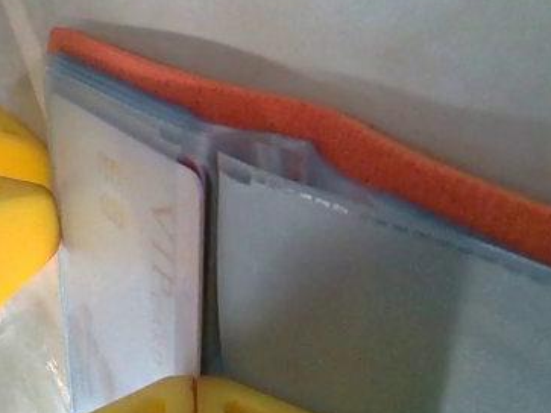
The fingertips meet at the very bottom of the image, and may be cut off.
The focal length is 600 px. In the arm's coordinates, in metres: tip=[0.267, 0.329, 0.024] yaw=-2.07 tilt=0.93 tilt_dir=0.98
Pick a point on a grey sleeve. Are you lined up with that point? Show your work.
Grey sleeve: pixel (343, 316)
Where the gripper would land if lowered straight down: (260, 374)
Offset right in the image ≈ 0.022 m
Offset up in the image ≈ 0.027 m
Image right, in the arm's axes = (cos(yaw), sin(yaw)) = (cos(-2.07), sin(-2.07)) = (-0.479, -0.878)
Image up, in the arm's axes = (-sin(yaw), cos(yaw)) = (0.878, -0.479)
Move = offset right × image right + offset up × image up = 0.022 × (-0.479, -0.878) + 0.027 × (0.878, -0.479) = (0.013, -0.032) m
New position = tip + move = (0.267, 0.329) + (0.013, -0.032) = (0.280, 0.297) m
Length of the move = √(0.013² + (-0.032)²) = 0.035 m
Lined up (within 0.02 m)? 0.035 ≥ 0.02, so no
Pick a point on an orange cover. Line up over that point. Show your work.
Orange cover: pixel (419, 186)
Where the gripper would land if lowered straight down: (260, 374)
Offset right in the image ≈ 0.026 m
Offset up in the image ≈ 0.043 m
Image right, in the arm's axes = (cos(yaw), sin(yaw)) = (cos(-2.07), sin(-2.07)) = (-0.479, -0.878)
Image up, in the arm's axes = (-sin(yaw), cos(yaw)) = (0.878, -0.479)
Move = offset right × image right + offset up × image up = 0.026 × (-0.479, -0.878) + 0.043 × (0.878, -0.479) = (0.025, -0.043) m
New position = tip + move = (0.267, 0.329) + (0.025, -0.043) = (0.292, 0.286) m
Length of the move = √(0.025² + (-0.043)²) = 0.050 m
Lined up already (within 0.02 m)? 0.050 ≥ 0.02, so no
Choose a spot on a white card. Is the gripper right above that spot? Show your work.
White card: pixel (132, 269)
Where the gripper would land if lowered straight down: (260, 374)
Offset right in the image ≈ -0.021 m
Offset up in the image ≈ 0.015 m
Image right, in the arm's axes = (cos(yaw), sin(yaw)) = (cos(-2.07), sin(-2.07)) = (-0.479, -0.878)
Image up, in the arm's axes = (-sin(yaw), cos(yaw)) = (0.878, -0.479)
Move = offset right × image right + offset up × image up = -0.021 × (-0.479, -0.878) + 0.015 × (0.878, -0.479) = (0.023, 0.011) m
New position = tip + move = (0.267, 0.329) + (0.023, 0.011) = (0.290, 0.340) m
Length of the move = √(0.023² + 0.011²) = 0.025 m
Lined up (within 0.02 m)? 0.025 ≥ 0.02, so no
